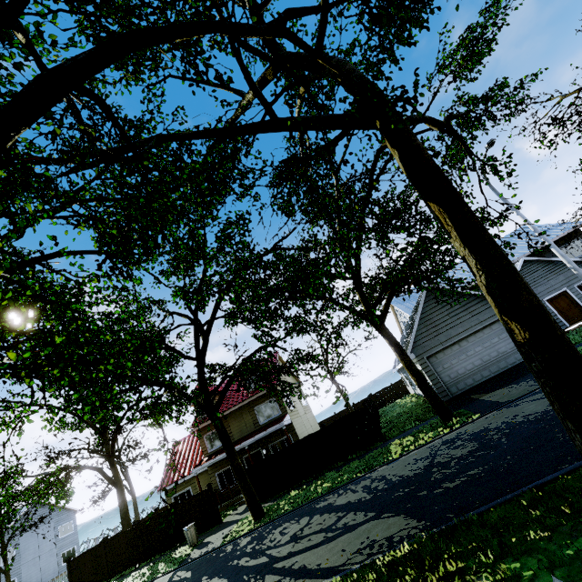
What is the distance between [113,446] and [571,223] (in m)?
42.2

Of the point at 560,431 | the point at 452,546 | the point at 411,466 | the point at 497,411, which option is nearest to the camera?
the point at 452,546

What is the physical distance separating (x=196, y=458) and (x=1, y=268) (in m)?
23.9

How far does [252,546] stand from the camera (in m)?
10.9

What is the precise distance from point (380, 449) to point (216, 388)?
9.07 metres

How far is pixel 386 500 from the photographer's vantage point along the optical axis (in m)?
8.55

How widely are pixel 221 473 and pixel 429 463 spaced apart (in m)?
19.1

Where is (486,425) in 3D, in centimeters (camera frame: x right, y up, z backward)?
(707, -484, -1050)

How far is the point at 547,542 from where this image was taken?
4.05 m

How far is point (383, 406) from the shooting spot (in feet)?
117

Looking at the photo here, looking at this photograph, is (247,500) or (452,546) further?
(247,500)

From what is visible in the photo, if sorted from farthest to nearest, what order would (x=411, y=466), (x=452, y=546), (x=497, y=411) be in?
(x=497, y=411)
(x=411, y=466)
(x=452, y=546)

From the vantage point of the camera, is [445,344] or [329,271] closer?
[329,271]

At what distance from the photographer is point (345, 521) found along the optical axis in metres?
8.61

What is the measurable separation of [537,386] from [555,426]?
5295 millimetres

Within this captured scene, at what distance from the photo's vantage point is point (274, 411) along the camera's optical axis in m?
23.5

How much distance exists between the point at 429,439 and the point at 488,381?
5967 mm

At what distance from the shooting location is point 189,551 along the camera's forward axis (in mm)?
14773

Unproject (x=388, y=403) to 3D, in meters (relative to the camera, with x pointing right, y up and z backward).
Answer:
(11.96, -13.74, -35.59)

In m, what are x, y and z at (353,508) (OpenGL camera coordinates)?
(1.98, -6.92, -9.25)

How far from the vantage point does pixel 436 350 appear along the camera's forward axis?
1702 cm

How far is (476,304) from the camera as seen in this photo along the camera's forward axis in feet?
56.4

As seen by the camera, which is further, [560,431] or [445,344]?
[445,344]
